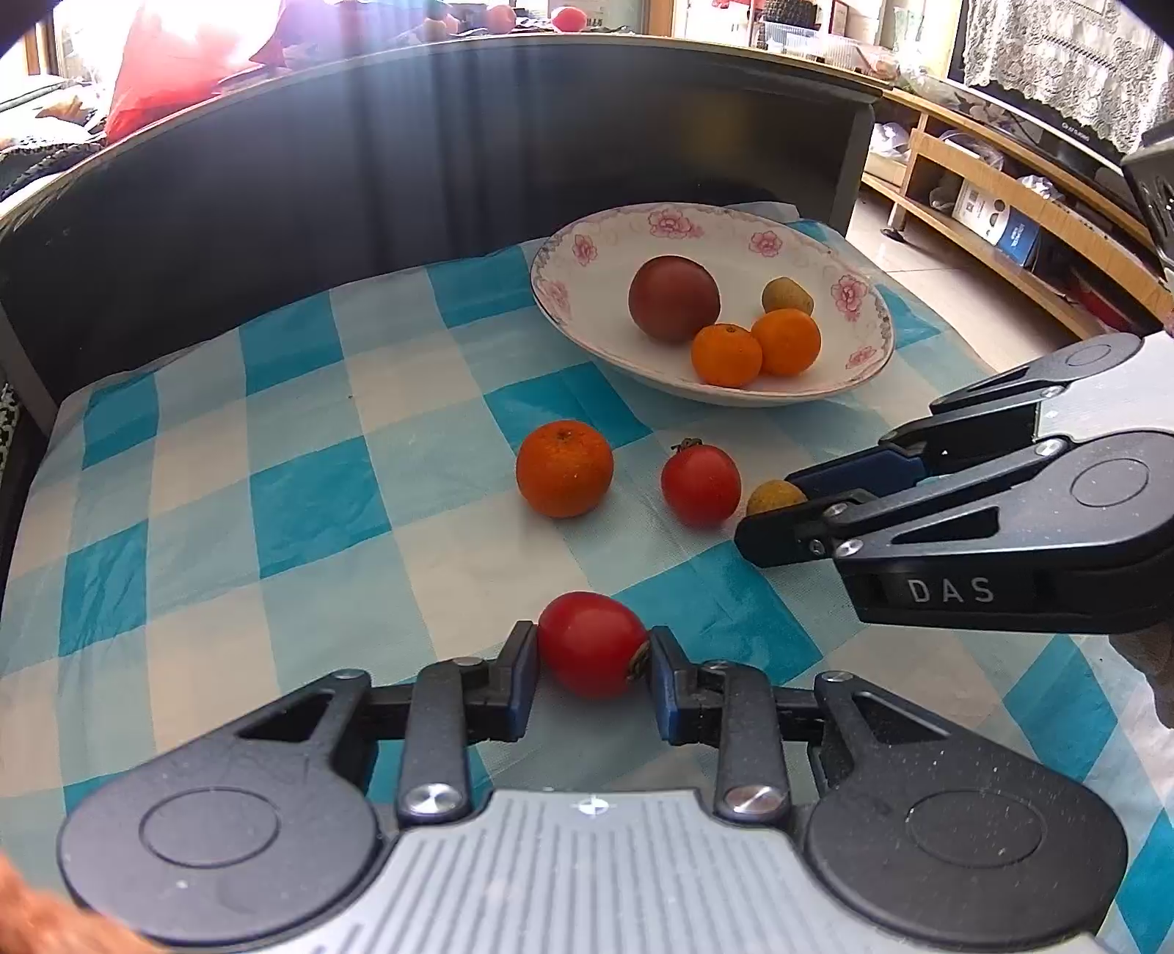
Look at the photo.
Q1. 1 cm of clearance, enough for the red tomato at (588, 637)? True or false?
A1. False

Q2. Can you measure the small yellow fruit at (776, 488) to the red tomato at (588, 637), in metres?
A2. 0.088 m

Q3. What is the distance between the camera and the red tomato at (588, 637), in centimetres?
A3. 13.7 cm

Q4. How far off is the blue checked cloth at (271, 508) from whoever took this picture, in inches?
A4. 7.6 in

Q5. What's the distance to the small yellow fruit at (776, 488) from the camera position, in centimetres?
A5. 18.1 cm

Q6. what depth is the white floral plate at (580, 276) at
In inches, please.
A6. 10.6 in

